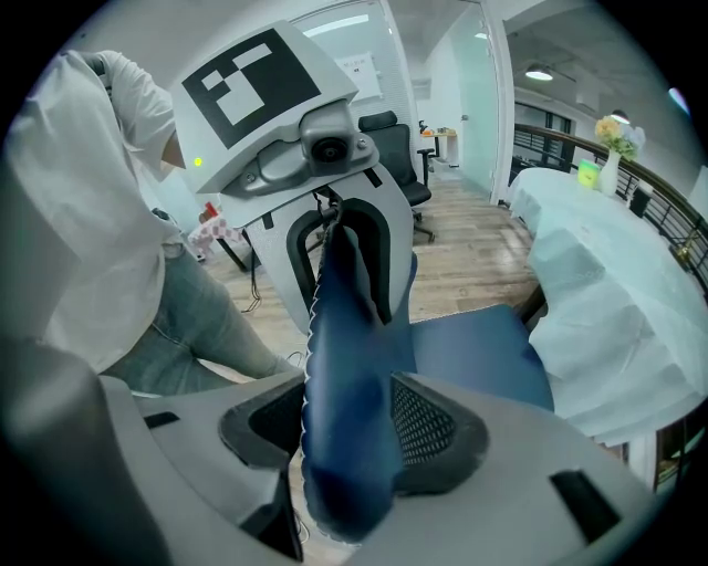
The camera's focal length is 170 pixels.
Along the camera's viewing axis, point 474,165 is one hundred sixty-seven centimetres out.
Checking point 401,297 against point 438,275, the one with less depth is point 401,297.
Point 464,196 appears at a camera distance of one hundred seventy-nine centimetres.
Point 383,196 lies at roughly ten centimetres from the camera.
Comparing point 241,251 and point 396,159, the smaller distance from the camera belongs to point 396,159.
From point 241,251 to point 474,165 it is three hundred fifty-eight centimetres.
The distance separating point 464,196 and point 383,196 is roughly two hundred fifty centimetres.
